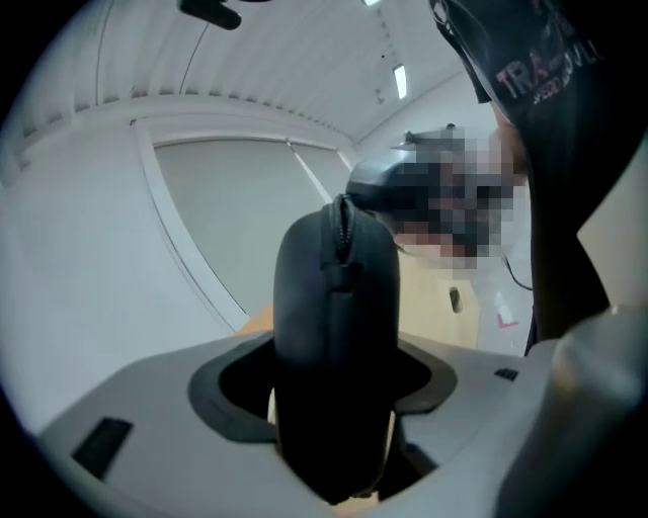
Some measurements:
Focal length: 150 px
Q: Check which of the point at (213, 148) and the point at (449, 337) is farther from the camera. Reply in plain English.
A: The point at (213, 148).
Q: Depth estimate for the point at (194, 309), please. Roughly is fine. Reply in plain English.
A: Maybe 0.53 meters.
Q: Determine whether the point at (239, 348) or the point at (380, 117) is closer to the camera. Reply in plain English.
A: That would be the point at (239, 348).
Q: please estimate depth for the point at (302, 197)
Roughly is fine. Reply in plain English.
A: Roughly 1.66 meters.
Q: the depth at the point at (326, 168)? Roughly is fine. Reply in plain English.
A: That's 2.42 meters.
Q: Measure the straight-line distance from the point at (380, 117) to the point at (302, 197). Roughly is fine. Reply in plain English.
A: Just about 3.31 meters.
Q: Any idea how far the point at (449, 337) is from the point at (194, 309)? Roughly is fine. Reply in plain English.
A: It's about 0.91 meters.
